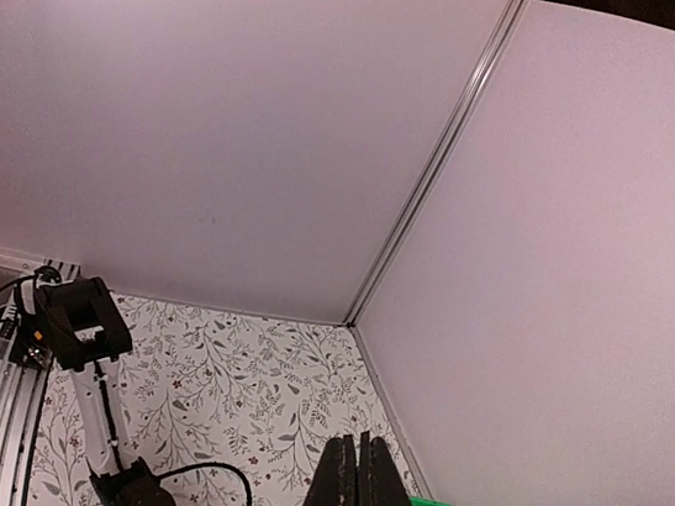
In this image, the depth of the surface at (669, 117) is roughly 45.5 cm.
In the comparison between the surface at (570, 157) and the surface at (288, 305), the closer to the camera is the surface at (570, 157).
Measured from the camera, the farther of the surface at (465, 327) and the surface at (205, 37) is the surface at (465, 327).
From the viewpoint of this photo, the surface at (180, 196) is 85.3 cm away.
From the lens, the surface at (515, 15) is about 76.9 cm away.
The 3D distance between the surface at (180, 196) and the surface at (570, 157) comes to 76.6 cm.
